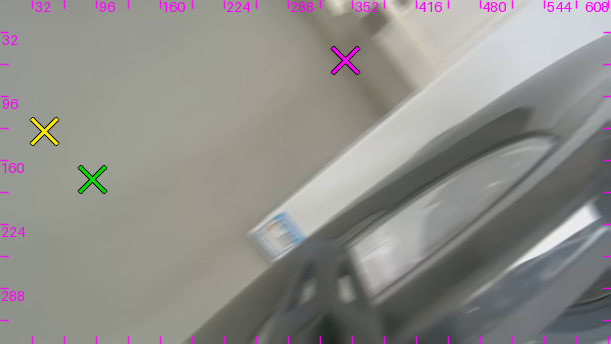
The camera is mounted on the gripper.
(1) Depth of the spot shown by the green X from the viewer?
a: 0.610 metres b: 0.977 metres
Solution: a
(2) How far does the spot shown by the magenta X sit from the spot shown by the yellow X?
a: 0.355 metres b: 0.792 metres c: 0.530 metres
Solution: b
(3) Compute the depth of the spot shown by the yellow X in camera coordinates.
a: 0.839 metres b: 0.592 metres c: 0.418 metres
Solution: b
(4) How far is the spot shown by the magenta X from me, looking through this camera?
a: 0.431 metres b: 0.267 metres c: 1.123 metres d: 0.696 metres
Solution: c
